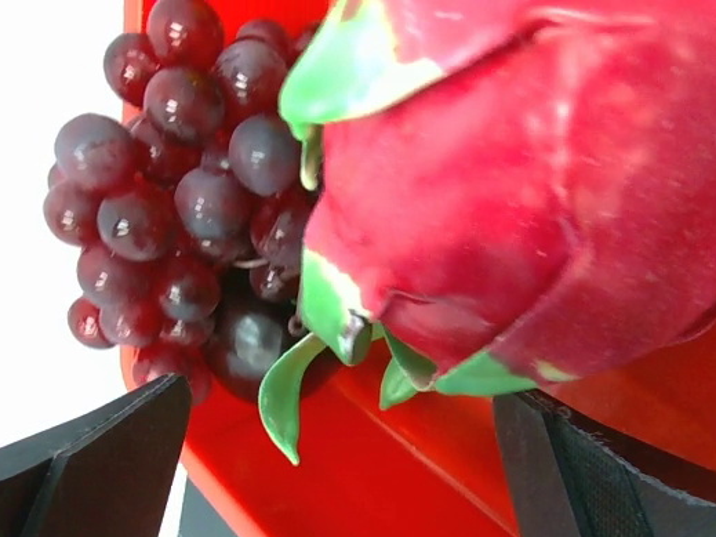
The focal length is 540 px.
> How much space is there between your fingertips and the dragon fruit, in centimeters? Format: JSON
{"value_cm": 8.9}
